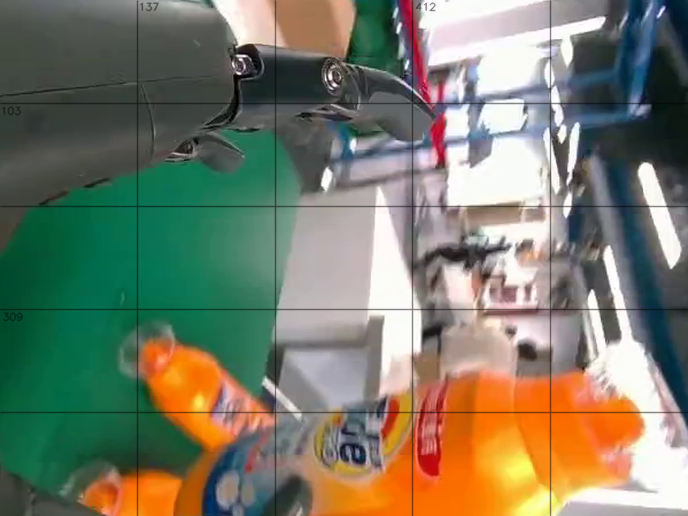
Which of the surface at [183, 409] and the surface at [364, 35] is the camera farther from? The surface at [364, 35]
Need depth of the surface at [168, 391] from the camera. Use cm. About 48.4 centimeters
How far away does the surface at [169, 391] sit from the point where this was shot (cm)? About 48.4 centimeters
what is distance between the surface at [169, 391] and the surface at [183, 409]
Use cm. About 2.6 centimeters
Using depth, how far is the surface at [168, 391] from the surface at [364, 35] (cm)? About 245.4 centimeters
